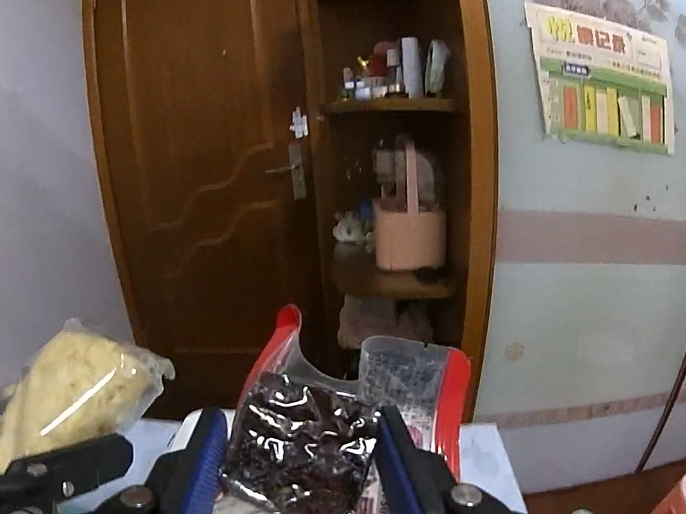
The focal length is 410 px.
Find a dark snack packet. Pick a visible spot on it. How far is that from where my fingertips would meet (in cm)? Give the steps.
Where the fingertips would meet: at (303, 421), depth: about 12.9 cm
Dark snack packet: at (299, 455), depth: about 10.6 cm
Ahead = object depth - fingertip depth = 10.6 - 12.9 = -2.3 cm
Right of the fingertips: about -0.1 cm
Down from the fingertips: about 0.3 cm
Distance = sqrt(ahead^2 + right^2 + down^2) = sqrt((-2.3)^2 + (-0.1)^2 + 0.3^2) = 2.3 cm
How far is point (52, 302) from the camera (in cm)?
121.5
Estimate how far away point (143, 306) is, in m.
1.696
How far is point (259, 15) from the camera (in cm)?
116.0
